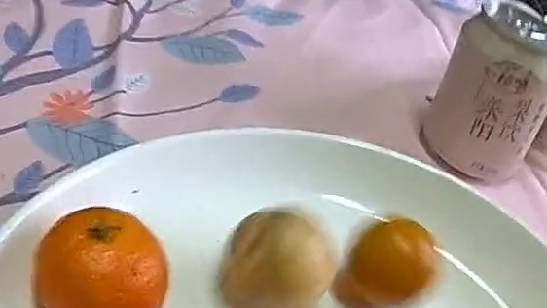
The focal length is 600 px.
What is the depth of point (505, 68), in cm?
27.4
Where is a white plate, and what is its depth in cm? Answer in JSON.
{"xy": [204, 180], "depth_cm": 25.2}
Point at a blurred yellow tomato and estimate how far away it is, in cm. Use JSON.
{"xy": [389, 263], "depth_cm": 21.6}
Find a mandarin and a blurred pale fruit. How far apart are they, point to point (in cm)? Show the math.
Mandarin: at (102, 273), depth ≈ 18.8 cm
Blurred pale fruit: at (277, 273), depth ≈ 20.5 cm
Gap in the image plane ≈ 5.8 cm
Depth gap = 20.5 - 18.8 = 1.7 cm
Distance = √(gap in the image plane² + depth gap²) = √(5.8² + 1.7²) = 6.0 cm
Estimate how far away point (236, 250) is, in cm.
21.5
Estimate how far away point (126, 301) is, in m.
0.192
